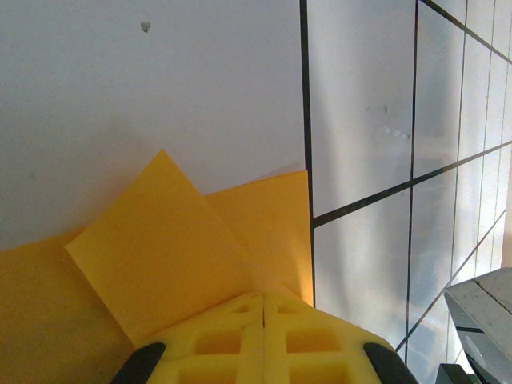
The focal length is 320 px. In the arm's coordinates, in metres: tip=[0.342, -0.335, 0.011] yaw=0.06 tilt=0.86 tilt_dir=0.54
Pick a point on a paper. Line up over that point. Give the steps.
Paper: pixel (161, 241)
Going straight down, the gripper lands at: (251, 305)
Offset right in the image ~ -0.031 m
Offset up in the image ~ 0.026 m
Image right, in the arm's axes = (cos(yaw), sin(yaw)) = (cos(0.06), sin(0.06)) = (0.998, 0.060)
Image up, in the arm's axes = (-sin(yaw), cos(yaw)) = (-0.060, 0.998)
Move = offset right * image right + offset up * image up = -0.031 * (0.998, 0.060) + 0.026 * (-0.060, 0.998) = (-0.032, 0.024) m
New position = tip + move = (0.342, -0.335) + (-0.032, 0.024) = (0.310, -0.311) m
Distance to move = sqrt((-0.032)**2 + 0.024**2) = 0.040 m
Lined up to begin with (within 0.02 m)? 0.040 >= 0.02, so no
